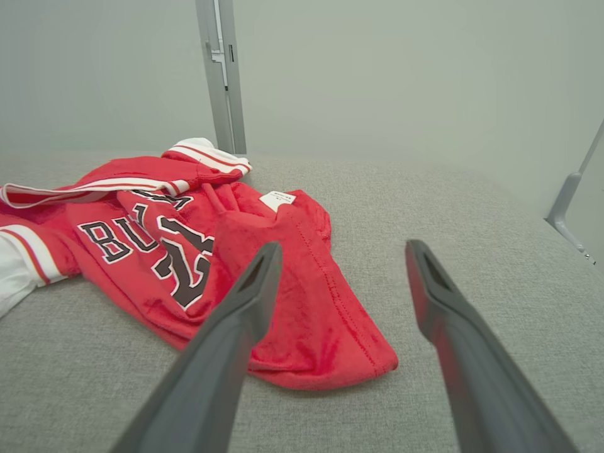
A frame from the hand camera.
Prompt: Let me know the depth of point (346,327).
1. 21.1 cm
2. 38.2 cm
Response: 1

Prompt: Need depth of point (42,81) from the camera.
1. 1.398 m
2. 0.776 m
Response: 2

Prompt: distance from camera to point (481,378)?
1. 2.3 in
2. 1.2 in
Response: 1

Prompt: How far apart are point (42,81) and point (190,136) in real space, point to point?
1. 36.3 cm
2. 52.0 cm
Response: 1

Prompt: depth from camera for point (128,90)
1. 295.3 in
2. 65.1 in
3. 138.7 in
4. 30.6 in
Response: 4

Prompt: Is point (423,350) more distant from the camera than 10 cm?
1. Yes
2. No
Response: 1

